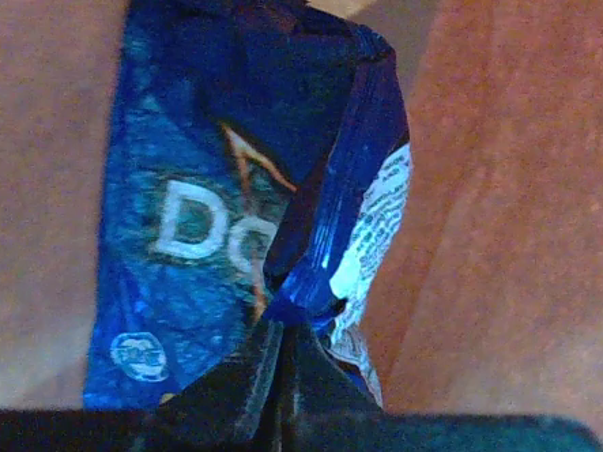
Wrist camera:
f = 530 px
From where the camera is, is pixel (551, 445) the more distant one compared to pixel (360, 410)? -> No
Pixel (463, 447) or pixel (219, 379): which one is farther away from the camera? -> Pixel (219, 379)
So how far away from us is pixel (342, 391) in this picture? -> 87 millimetres
